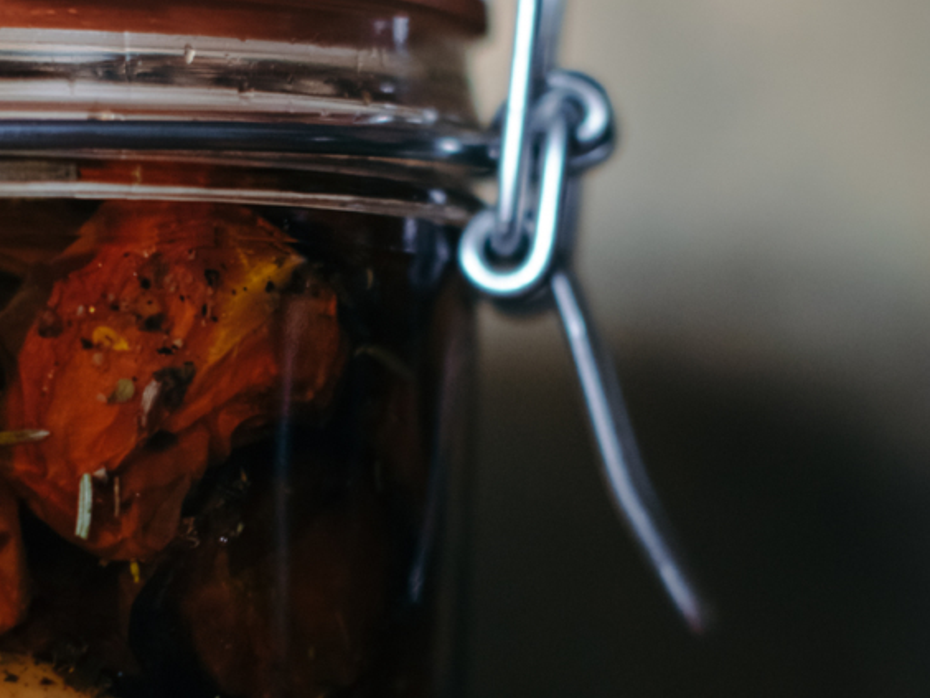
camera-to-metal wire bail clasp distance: 19.8 cm
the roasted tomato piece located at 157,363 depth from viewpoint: 17.9 cm
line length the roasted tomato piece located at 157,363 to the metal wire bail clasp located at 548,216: 3.9 cm
